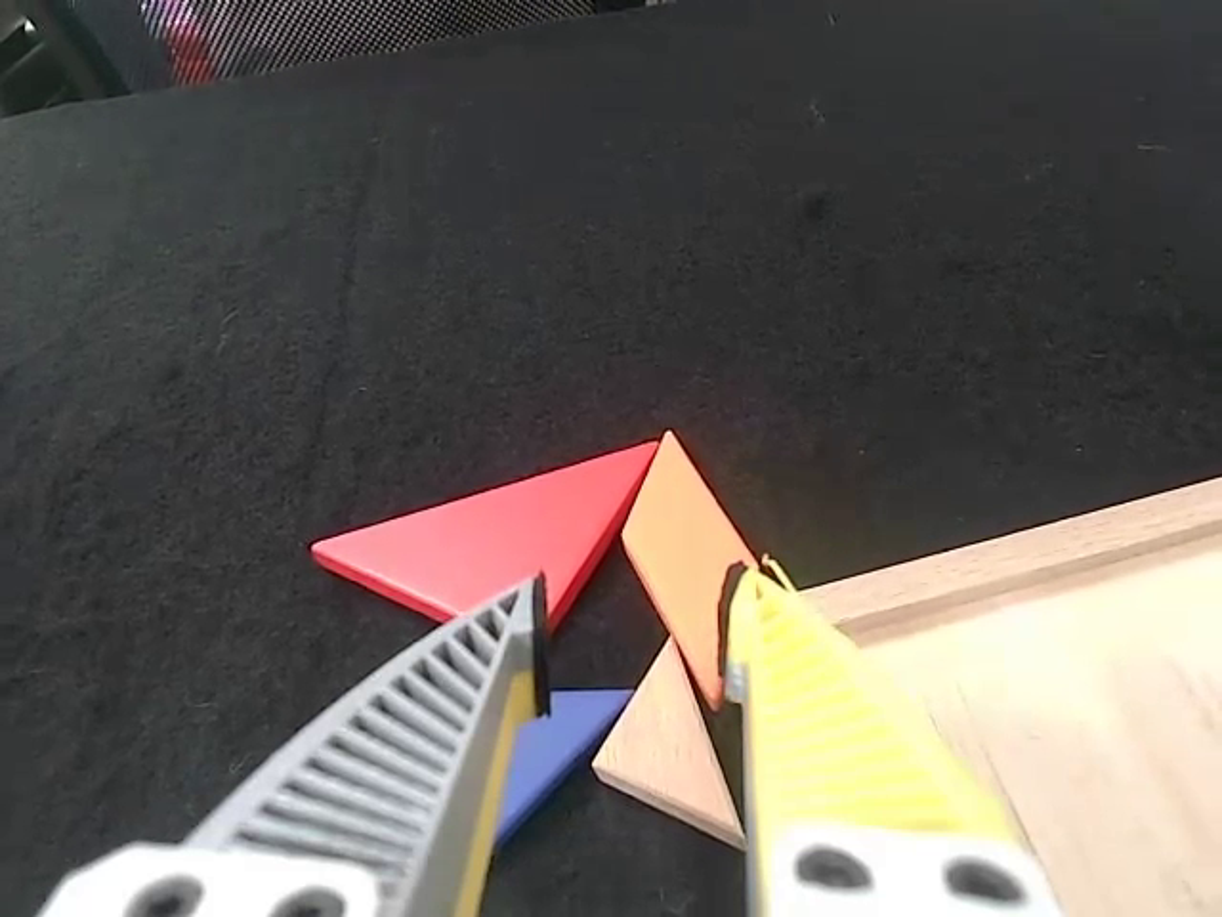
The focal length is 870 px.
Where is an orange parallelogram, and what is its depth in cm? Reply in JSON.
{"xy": [678, 545], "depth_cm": 20.5}
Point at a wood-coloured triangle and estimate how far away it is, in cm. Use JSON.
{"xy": [669, 755], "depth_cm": 17.8}
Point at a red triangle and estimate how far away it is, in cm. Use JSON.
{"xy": [499, 537], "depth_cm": 21.1}
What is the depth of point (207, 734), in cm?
19.7
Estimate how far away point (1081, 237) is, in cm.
26.1
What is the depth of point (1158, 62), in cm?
31.2
